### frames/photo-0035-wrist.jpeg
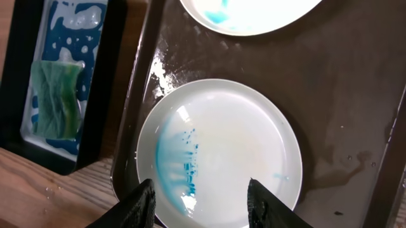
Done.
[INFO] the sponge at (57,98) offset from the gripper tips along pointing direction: 20.5 cm
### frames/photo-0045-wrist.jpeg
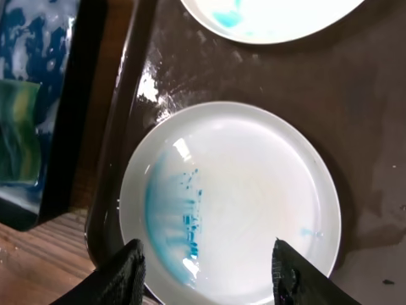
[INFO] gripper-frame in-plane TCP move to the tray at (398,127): Right by 14.0 cm, up by 0.4 cm
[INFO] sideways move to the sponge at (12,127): Left by 21.2 cm
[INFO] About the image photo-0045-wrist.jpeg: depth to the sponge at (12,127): 29.2 cm
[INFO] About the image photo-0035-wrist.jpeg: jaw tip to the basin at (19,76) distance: 39.3 cm
